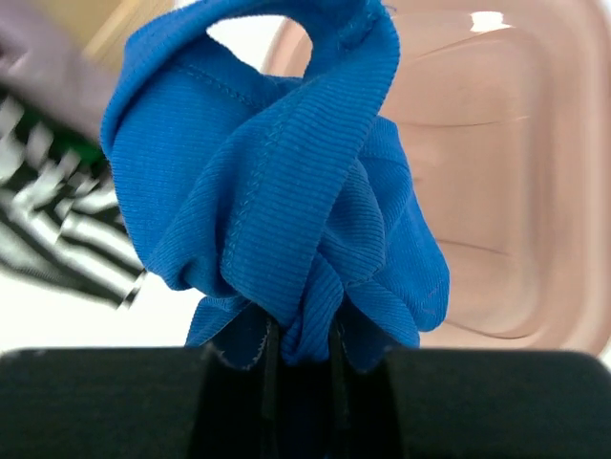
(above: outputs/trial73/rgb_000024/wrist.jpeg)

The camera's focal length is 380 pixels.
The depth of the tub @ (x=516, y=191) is 0.450 metres.
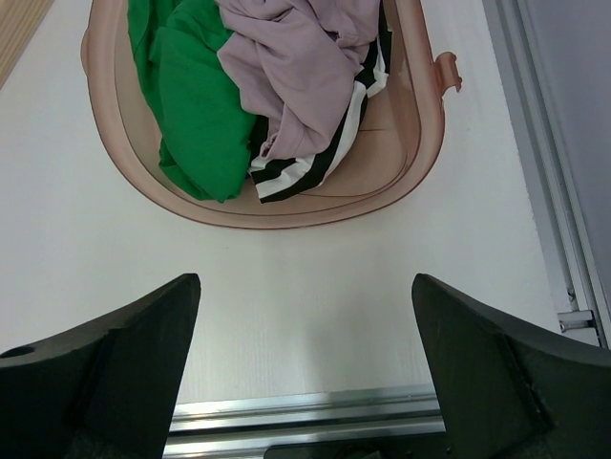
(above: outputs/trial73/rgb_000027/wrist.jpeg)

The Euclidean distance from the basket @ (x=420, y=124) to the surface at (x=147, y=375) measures 0.333 metres.
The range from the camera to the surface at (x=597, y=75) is 0.415 metres.
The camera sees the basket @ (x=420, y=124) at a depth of 0.361 metres.
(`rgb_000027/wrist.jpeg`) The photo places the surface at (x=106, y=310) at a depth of 0.447 metres.
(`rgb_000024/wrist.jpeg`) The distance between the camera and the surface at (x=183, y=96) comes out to 0.108 metres.
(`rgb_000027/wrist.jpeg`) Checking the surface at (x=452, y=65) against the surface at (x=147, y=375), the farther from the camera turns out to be the surface at (x=452, y=65).
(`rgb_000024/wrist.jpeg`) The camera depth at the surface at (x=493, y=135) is 0.461 metres.
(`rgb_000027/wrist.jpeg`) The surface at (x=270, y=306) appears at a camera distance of 0.432 metres.
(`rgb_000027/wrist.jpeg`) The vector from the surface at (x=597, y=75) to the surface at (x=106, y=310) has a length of 0.629 metres.
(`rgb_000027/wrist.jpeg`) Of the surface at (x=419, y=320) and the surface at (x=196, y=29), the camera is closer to the surface at (x=419, y=320).
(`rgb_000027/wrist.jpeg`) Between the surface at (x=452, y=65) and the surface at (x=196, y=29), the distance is 0.256 metres.
